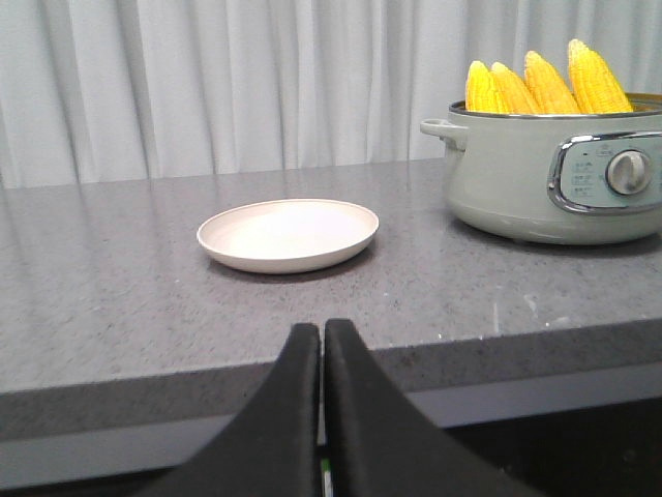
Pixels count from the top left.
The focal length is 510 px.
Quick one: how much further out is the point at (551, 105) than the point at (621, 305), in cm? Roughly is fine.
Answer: Around 20 cm
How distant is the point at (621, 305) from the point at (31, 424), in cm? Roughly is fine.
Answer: Around 45 cm
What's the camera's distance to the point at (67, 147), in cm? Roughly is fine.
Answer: Around 93 cm
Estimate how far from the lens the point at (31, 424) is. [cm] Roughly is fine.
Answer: Around 36 cm
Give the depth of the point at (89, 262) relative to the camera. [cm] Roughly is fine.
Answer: Around 56 cm
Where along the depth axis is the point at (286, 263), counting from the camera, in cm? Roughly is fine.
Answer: Around 47 cm
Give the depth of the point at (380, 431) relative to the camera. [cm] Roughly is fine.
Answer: Around 7 cm
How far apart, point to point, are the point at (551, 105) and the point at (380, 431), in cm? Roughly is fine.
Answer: Around 62 cm
